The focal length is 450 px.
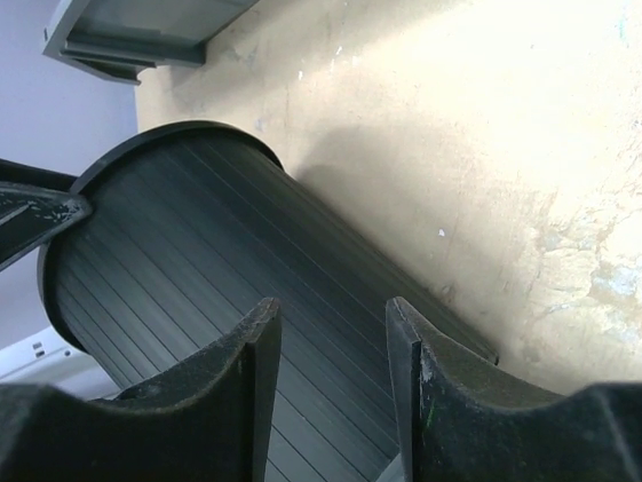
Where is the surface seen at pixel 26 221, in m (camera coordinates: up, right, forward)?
(0.012, -0.188, 0.291)

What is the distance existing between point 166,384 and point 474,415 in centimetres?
5.2

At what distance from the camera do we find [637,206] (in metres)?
0.247

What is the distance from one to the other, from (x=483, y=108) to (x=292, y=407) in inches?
9.17

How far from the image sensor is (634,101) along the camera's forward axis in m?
0.243

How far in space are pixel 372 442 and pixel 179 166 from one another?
0.732 ft

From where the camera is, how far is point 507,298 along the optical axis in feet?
1.028

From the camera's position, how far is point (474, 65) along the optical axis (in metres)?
0.308

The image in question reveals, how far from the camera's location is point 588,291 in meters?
0.273

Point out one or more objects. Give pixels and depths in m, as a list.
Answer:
- ribbed wall (181, 241): 0.297 m

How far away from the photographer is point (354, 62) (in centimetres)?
38.7

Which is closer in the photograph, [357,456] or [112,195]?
[357,456]

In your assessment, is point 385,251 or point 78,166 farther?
point 78,166

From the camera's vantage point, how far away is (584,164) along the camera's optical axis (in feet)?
0.871

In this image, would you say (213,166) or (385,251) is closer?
(213,166)

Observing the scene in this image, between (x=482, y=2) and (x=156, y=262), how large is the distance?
27.6cm

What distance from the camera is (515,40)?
286 millimetres

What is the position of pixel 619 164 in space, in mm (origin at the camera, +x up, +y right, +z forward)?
(44, 172, 252)
